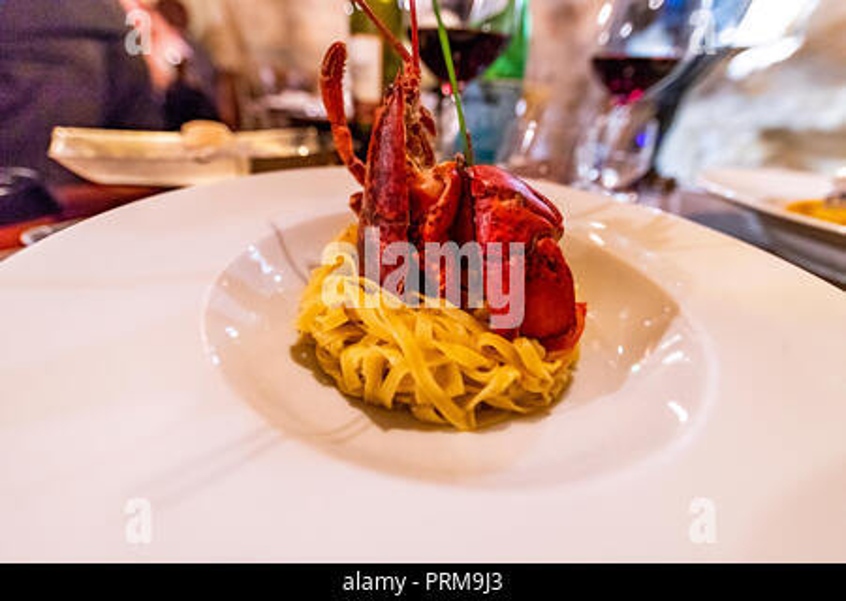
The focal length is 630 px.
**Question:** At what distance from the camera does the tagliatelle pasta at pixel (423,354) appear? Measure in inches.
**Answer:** about 10.6 in

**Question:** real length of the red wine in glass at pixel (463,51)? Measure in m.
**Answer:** about 0.064 m

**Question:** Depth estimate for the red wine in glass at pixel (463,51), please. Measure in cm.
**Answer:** about 47.8 cm

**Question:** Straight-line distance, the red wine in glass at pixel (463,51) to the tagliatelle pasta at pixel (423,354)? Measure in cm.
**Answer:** about 29.8 cm

